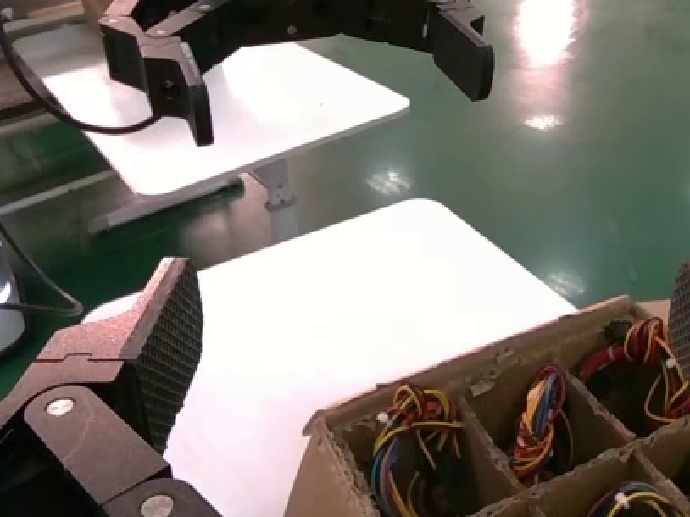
**Question:** Could you estimate how far the low white table at [339, 299] is from the camera? Answer in a sentence.
**Answer:** In camera coordinates, the low white table at [339, 299] has a depth of 3.2 feet.

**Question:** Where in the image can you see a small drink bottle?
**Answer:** The camera can't see the small drink bottle from here.

**Question:** Any idea how far the point at [689, 229] is from the point at [582, 238]? Answer in a sentence.
**Answer:** Measured point to point, the point at [689, 229] and the point at [582, 238] are 1.1 feet apart.

**Question:** Which one's further back, the point at [43, 244] or the point at [214, 451]? Answer in a sentence.
**Answer:** Between the point at [43, 244] and the point at [214, 451], the more distant from the lens is the point at [43, 244].

